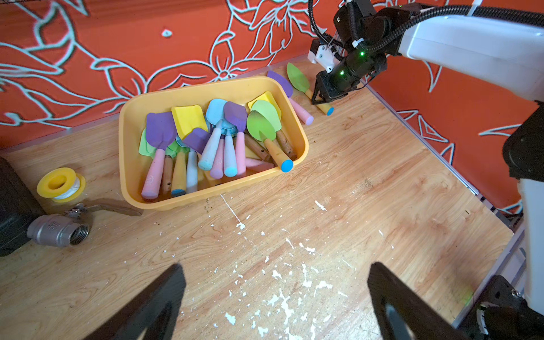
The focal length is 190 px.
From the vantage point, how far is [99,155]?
41.2 centimetres

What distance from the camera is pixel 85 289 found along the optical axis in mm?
307

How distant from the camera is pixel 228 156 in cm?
38.7

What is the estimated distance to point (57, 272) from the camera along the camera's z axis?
0.31 metres

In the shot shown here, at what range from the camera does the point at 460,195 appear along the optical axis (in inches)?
19.03

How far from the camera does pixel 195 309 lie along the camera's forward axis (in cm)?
31.4

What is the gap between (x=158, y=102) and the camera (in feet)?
1.39

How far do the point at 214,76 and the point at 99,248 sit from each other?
464 millimetres

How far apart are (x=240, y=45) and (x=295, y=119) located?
0.28m

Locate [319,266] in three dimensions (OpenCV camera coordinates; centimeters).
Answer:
(8.5, 18.4, 36.9)

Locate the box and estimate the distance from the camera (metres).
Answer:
(212, 85), 0.445 metres

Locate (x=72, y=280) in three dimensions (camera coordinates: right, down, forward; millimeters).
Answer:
(-330, 177, 310)

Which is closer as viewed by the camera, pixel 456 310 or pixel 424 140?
pixel 456 310

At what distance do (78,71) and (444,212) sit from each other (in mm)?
851

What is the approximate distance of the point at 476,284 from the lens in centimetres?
38.8

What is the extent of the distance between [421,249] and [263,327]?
1.160 feet

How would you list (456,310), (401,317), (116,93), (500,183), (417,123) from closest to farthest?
(401,317) → (456,310) → (116,93) → (500,183) → (417,123)

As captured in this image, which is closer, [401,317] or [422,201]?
[401,317]
